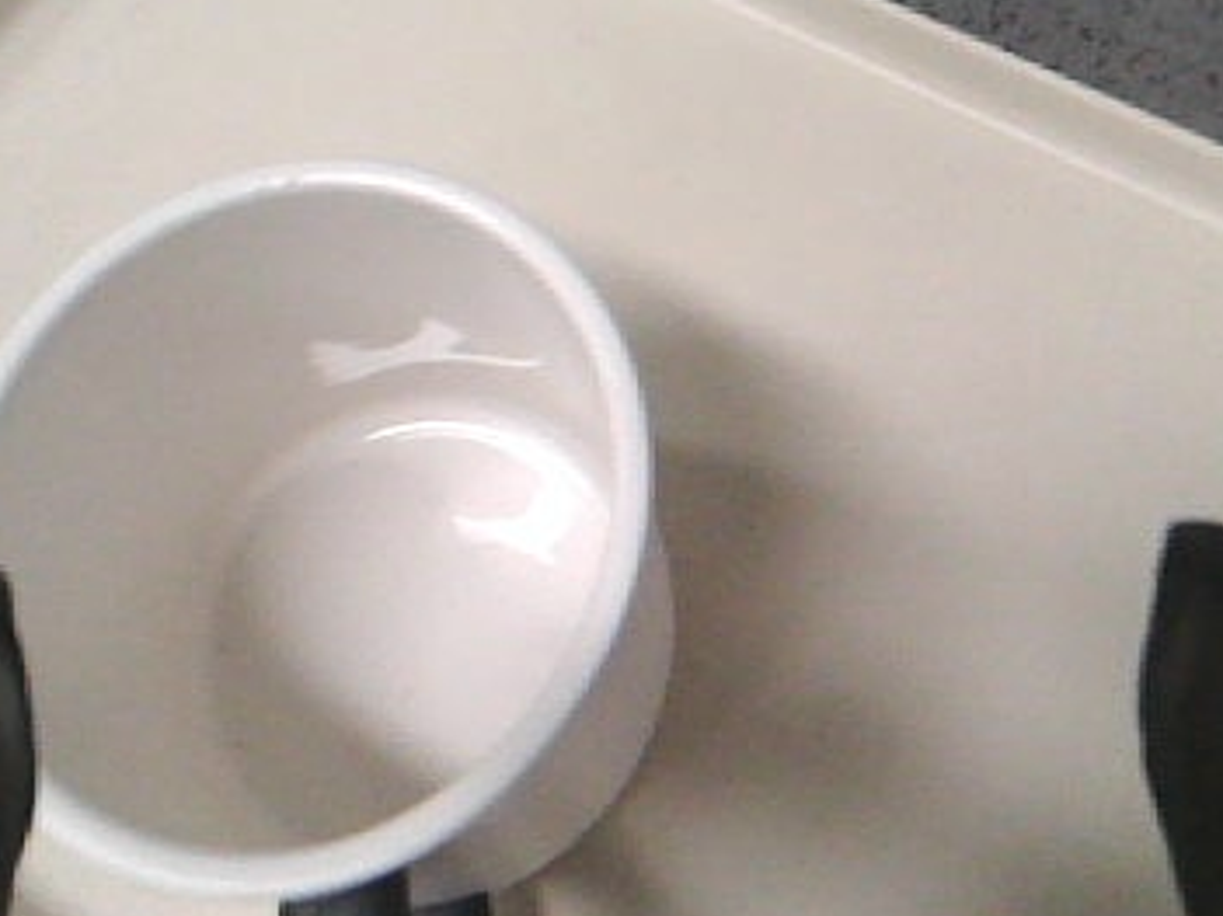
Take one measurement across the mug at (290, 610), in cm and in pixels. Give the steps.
Real size ≈ 9.4 cm
Opposite edges: (166, 885), (477, 196)
Apparent size = √((477 - 166)² + (885 - 196)²) = 756 px
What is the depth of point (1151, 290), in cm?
30.7
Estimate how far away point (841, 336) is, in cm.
31.2
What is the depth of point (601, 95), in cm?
34.3
